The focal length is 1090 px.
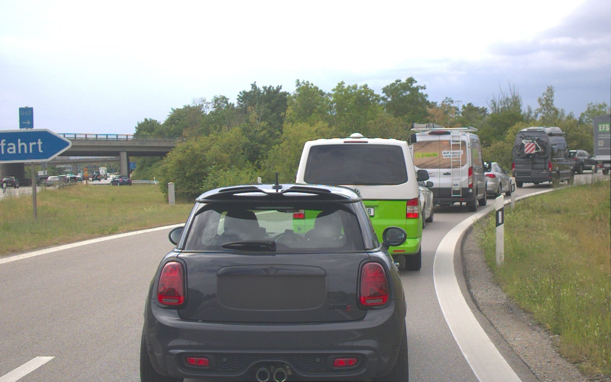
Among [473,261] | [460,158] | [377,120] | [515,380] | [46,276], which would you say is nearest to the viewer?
[515,380]

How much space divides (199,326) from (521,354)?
3.75 metres

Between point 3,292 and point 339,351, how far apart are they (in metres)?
7.75

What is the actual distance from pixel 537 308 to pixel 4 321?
18.4ft

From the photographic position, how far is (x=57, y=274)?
51.0ft

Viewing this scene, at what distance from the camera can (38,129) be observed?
107 ft

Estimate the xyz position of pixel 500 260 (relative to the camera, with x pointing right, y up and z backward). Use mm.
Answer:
(3126, -1156, -17311)

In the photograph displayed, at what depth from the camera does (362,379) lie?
666 centimetres

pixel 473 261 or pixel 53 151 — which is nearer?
pixel 473 261

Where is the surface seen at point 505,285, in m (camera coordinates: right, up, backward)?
(2.68, -1.30, -14.50)

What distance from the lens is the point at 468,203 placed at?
1313 inches

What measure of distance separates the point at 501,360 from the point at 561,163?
43803mm

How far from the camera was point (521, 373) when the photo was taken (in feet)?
26.9

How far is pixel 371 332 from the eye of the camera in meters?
6.72

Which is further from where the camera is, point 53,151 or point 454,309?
point 53,151

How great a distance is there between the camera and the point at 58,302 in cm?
1242

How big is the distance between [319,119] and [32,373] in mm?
68227

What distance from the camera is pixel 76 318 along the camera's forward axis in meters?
11.1

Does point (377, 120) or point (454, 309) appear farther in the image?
point (377, 120)

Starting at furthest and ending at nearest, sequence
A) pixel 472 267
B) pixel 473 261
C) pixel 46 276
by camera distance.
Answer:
pixel 473 261 > pixel 472 267 > pixel 46 276

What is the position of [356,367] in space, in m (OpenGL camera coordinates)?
(0.33, -1.10, -6.70)

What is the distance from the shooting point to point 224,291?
6.86 meters

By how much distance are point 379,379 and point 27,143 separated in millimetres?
27391
